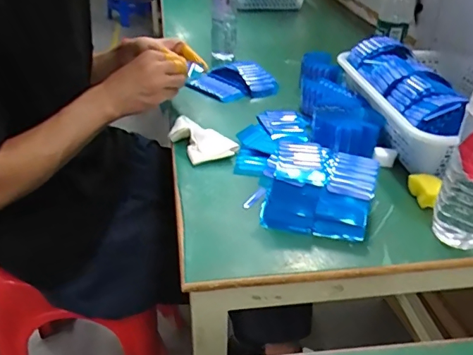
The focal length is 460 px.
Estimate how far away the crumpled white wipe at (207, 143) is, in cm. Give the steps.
Edge pixels: (174, 123), (233, 156)
Actual size: about 10.1 cm
Size in the image = sqrt((233 - 174)^2 + (156 - 123)^2) = 68 px
Depth = focal length * actual size / size in the image = 460 * 10.1 / 68 = 68.3 cm
